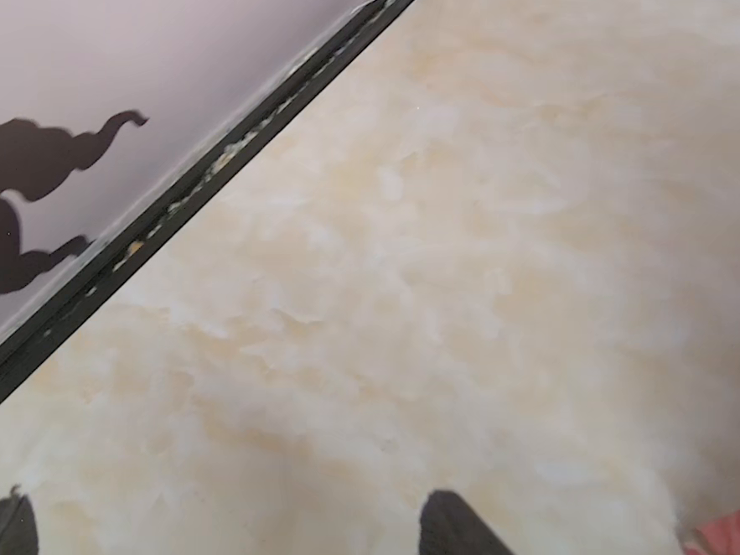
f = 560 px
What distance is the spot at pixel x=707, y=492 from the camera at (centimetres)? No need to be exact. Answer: 28cm.
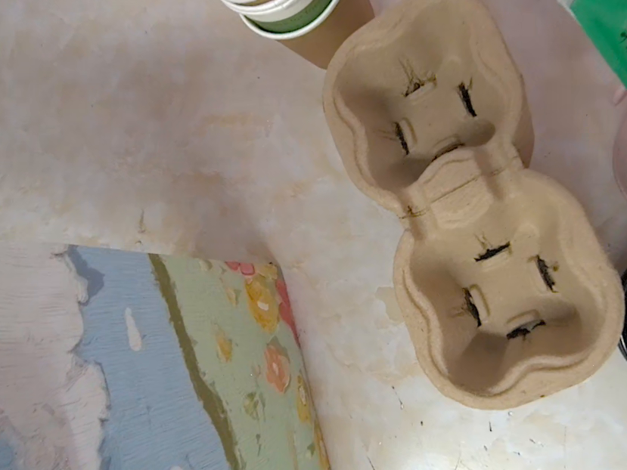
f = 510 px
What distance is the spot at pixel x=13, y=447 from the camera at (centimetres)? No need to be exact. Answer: 19cm.
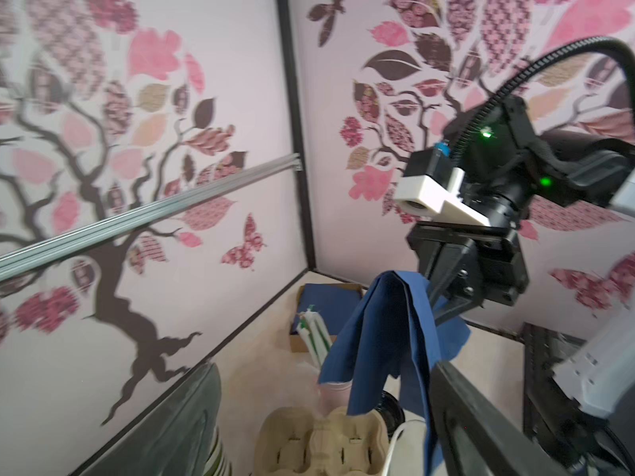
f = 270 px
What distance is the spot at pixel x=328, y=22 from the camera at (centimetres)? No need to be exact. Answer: 73cm.
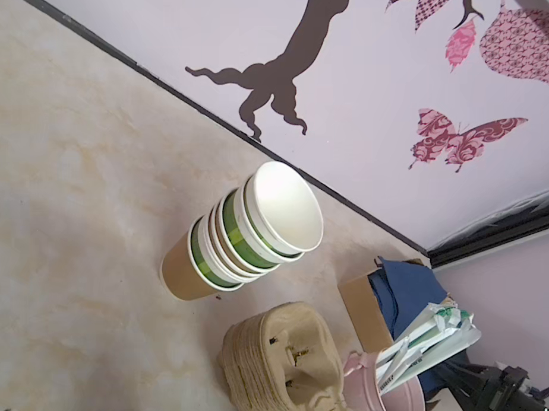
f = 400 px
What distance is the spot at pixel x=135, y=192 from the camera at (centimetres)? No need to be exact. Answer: 50cm.
